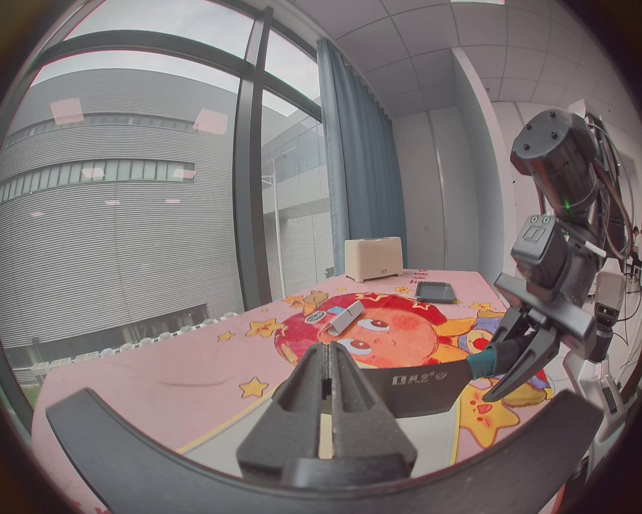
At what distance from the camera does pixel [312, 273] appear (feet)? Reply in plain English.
Pixel [312, 273] appears at a camera distance of 4.2ft.
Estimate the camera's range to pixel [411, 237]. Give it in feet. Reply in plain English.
The distance between the lens and pixel [411, 237] is 8.2ft.
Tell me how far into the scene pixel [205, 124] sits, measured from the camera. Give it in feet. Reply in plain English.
The camera is separated from pixel [205, 124] by 2.1ft.
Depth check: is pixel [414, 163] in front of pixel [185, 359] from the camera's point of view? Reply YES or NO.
NO
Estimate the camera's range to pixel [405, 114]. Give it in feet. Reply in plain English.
Measured from the camera, pixel [405, 114] is 7.1ft away.
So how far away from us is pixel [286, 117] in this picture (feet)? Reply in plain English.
Pixel [286, 117] appears at a camera distance of 3.4ft.
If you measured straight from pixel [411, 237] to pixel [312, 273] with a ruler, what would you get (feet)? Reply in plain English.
Pixel [411, 237] and pixel [312, 273] are 6.4ft apart.
